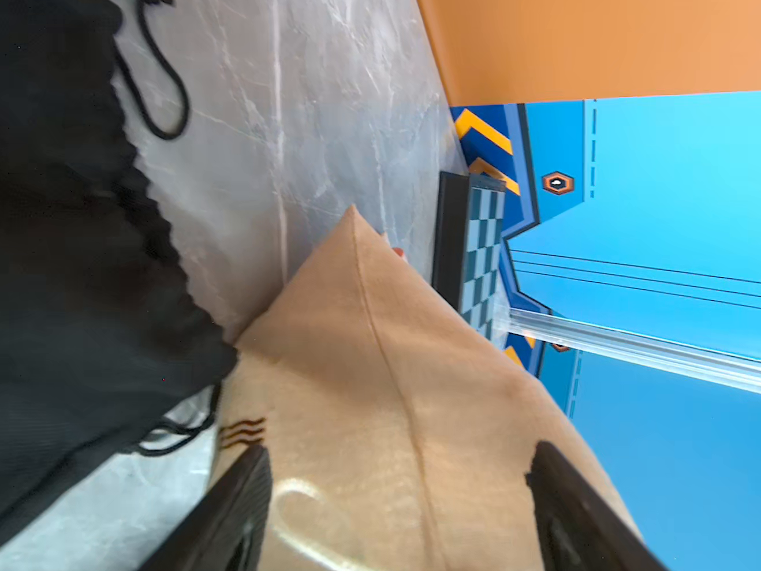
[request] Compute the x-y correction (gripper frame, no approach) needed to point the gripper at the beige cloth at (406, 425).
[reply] Right by 0.1 cm, down by 4.3 cm.
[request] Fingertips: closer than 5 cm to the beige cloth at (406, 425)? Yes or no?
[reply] No.
